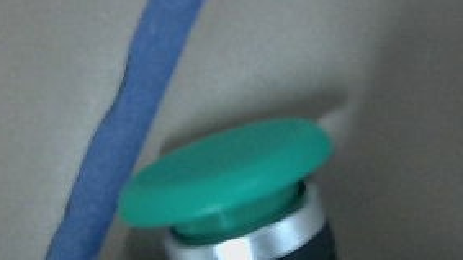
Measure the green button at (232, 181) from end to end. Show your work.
Physical size ≈ 3.5 cm
Edge pixels: (130, 223), (329, 143)
Apparent size = √((329 − 130)² + (223 − 143)²) = 214 px
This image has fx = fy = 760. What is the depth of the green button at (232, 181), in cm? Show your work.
Depth = focal length × physical size / apparent size = 760 × 3.5 / 214 = 12.4 cm
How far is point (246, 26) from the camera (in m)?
0.148
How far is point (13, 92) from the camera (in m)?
0.151
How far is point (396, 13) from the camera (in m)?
0.147
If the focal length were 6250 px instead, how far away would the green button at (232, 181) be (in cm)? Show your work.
Depth = focal length × physical size / apparent size = 6250 × 3.5 / 214 = 102.2 cm
